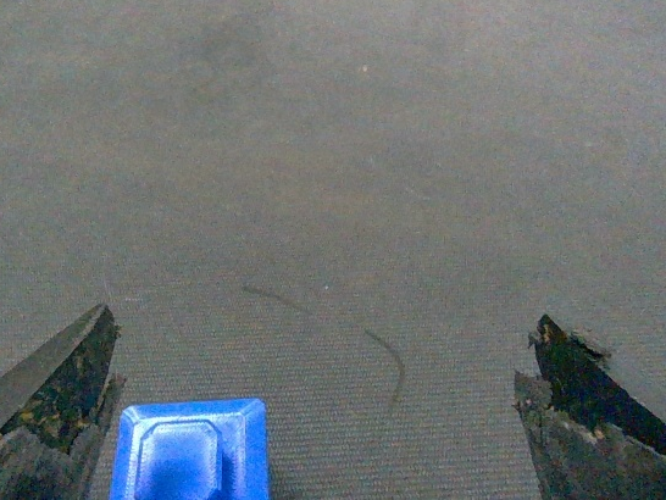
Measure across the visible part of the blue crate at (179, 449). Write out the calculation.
Real size ≈ 4.0 cm
Endpoints: (117, 449), (266, 449)
Size in the image = 266 - 117 = 149 px
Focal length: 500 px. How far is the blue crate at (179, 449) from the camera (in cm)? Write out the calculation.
Depth = focal length × real size / size in the image = 500 × 4.0 / 149 = 13.4 cm
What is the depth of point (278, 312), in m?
0.26
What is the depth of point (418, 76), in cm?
43.0
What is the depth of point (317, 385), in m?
0.23
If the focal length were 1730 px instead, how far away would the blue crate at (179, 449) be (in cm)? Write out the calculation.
Depth = focal length × real size / size in the image = 1730 × 4.0 / 149 = 46.4 cm
